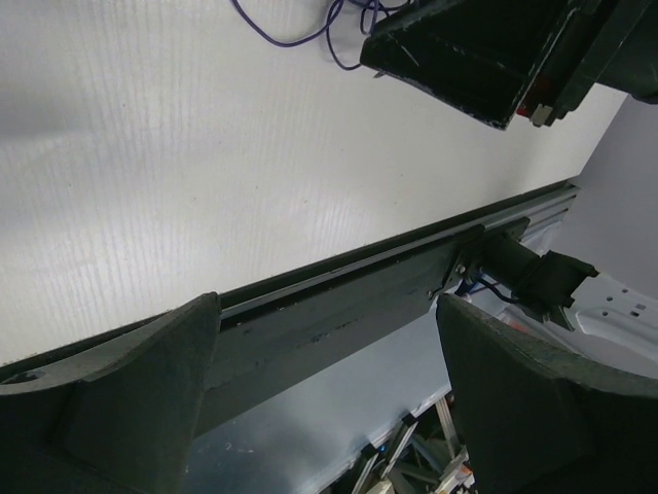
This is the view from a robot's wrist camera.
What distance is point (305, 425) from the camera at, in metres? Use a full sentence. Relative to the camera, point (305, 425) sits at a depth of 0.531 m.
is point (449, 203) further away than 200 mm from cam yes
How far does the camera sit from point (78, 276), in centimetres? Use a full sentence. Seen from the camera, point (78, 276) lies at a depth of 20.7 cm.
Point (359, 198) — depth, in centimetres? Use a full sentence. The distance between the lens and point (359, 198) is 32.5 cm.
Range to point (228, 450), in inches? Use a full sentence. The distance from the camera to point (228, 450) is 16.8 in.
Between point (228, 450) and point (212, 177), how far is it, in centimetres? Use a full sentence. From point (212, 177) to point (228, 450) it is 32.5 cm.
